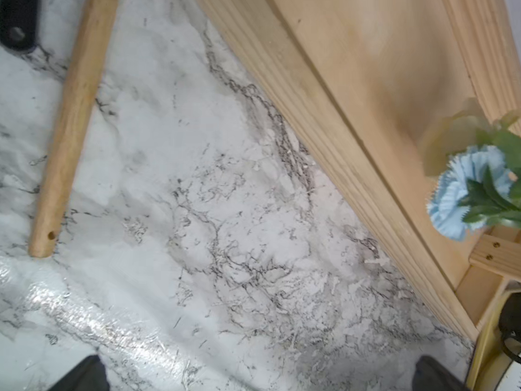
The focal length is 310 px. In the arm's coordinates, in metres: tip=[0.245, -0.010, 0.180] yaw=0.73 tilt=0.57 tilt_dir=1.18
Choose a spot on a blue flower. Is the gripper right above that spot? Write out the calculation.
Blue flower: pixel (466, 168)
Spot straight below the gripper: (144, 219)
Gap right in the image ≈ 0.217 m
Gap up in the image ≈ 0.031 m
Image right, in the arm's axes = (cos(yaw), sin(yaw)) = (cos(0.73), sin(0.73)) = (0.745, 0.667)
Image up, in the arm's axes = (-sin(yaw), cos(yaw)) = (-0.667, 0.745)
Move = gap right · image right + gap up · image up = 0.217 · (0.745, 0.667) + 0.031 · (-0.667, 0.745) = (0.141, 0.168) m
Goal = tip + move = (0.245, -0.010) + (0.141, 0.168) = (0.386, 0.158) m
Length of the move = √(0.141² + 0.168²) = 0.219 m
Lined up (within 0.02 m)? 0.219 ≥ 0.02, so no
